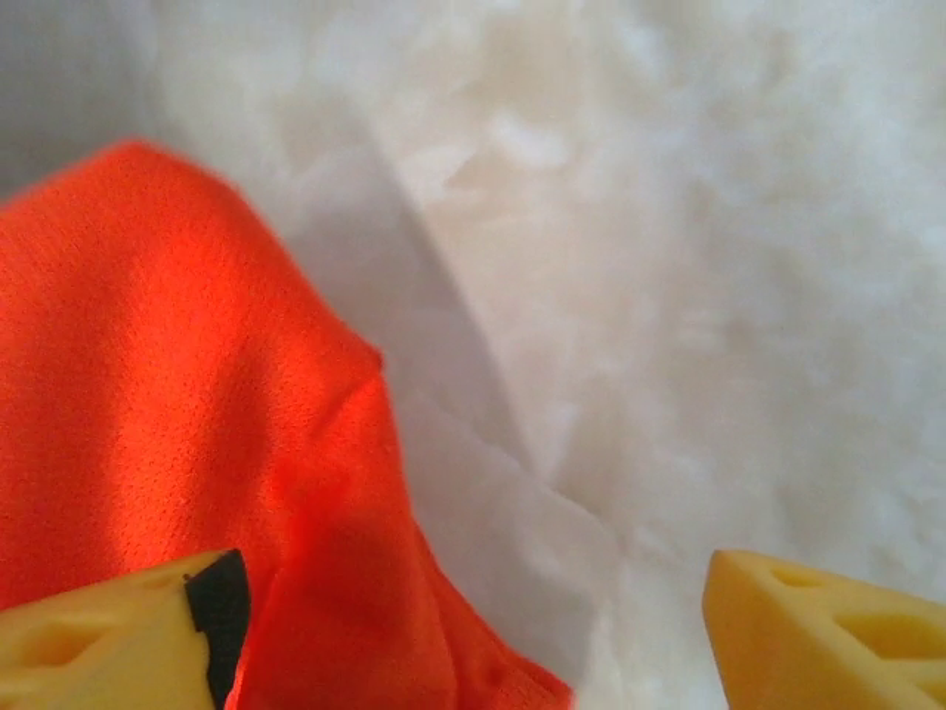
Compute the left/right, up/down and forward/back components of the move to the orange cloth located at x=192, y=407, in the hand frame. Answer in centimetres. Answer in a sentence.
The three-part move needed to put the fingertips on the orange cloth is 5.9 cm to the left, 1.1 cm up and 3.6 cm forward.
